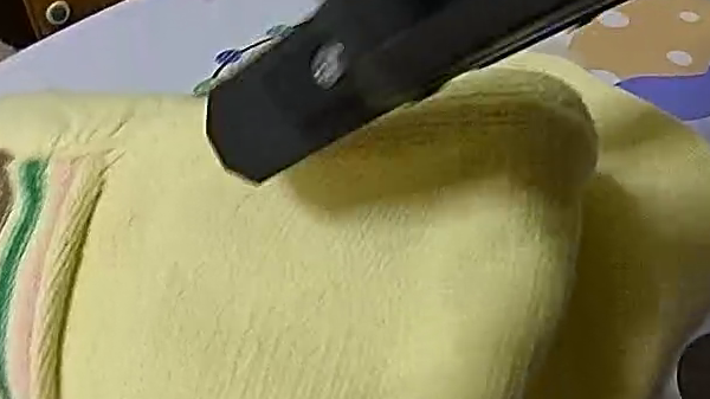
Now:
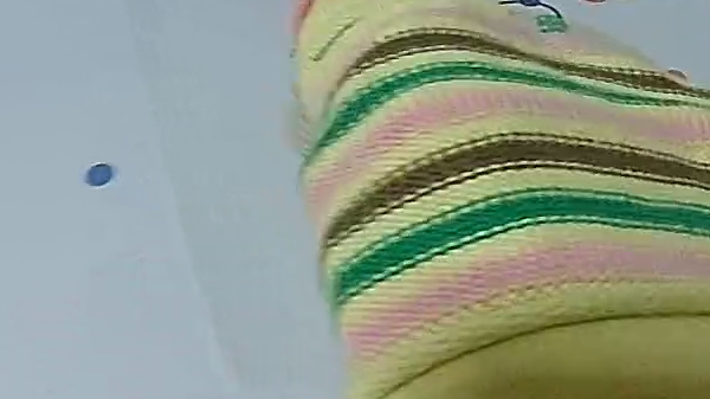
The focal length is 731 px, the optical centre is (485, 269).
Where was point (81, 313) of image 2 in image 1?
hidden
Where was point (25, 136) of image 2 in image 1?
out of view
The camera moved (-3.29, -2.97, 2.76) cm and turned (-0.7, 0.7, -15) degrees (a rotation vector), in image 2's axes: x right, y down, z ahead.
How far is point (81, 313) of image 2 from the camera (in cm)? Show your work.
Same point in image 1: hidden, so can't triangulate
Estimated depth ≈ 19.6 cm
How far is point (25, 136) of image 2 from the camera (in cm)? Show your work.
Same point in image 1: out of view, so can't triangulate
Estimated depth ≈ 22.9 cm
